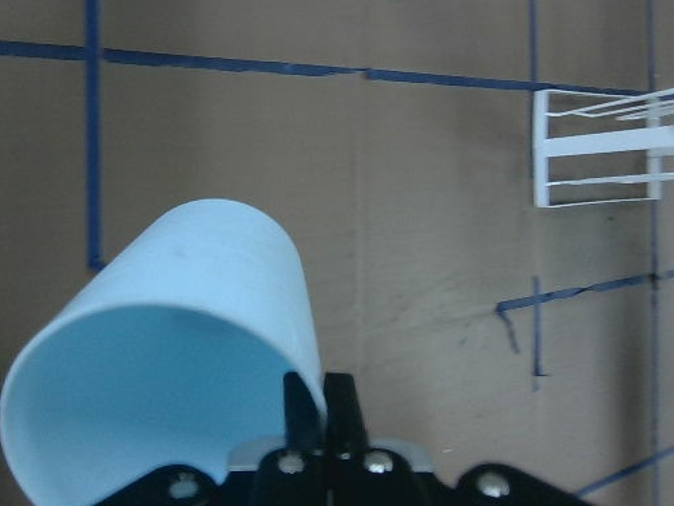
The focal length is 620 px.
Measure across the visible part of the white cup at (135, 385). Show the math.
Actual size: about 9.6 cm
Edges: (11, 469), (302, 274)
Size in the image = sqrt((302 - 11)^2 + (469 - 274)^2) = 350 px
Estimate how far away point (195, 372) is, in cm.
20.3
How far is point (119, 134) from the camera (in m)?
0.461
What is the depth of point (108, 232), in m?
0.455
